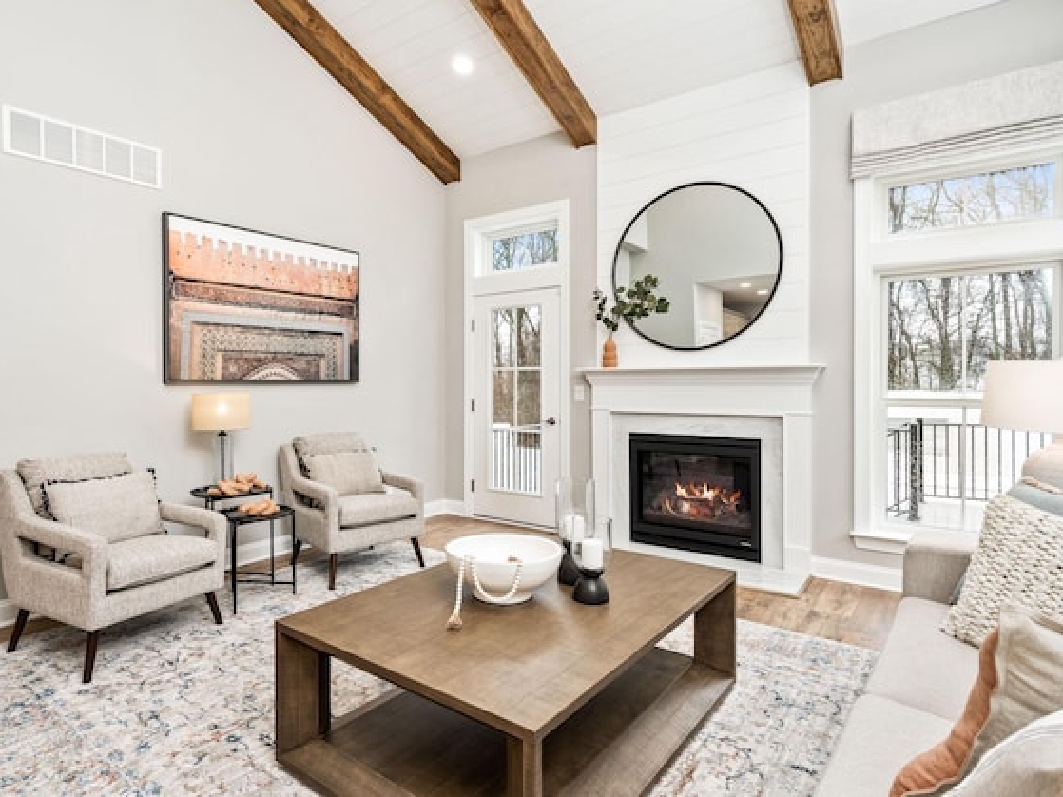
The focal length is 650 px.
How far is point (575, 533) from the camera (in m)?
2.180
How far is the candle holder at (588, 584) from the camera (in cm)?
207.2
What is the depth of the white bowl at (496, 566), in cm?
202.0
